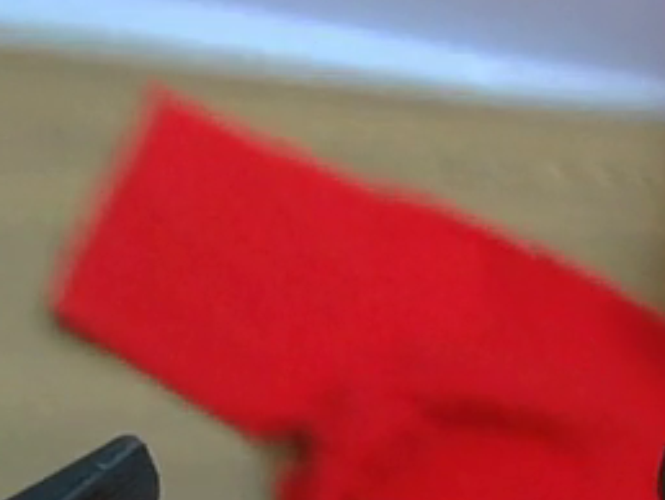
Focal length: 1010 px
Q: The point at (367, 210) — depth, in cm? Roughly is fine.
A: 56
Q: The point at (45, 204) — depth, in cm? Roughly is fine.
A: 50
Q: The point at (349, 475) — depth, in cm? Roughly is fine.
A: 45
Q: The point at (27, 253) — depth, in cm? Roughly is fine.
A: 48
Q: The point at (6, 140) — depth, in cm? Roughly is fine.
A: 51
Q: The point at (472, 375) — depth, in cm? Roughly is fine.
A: 51
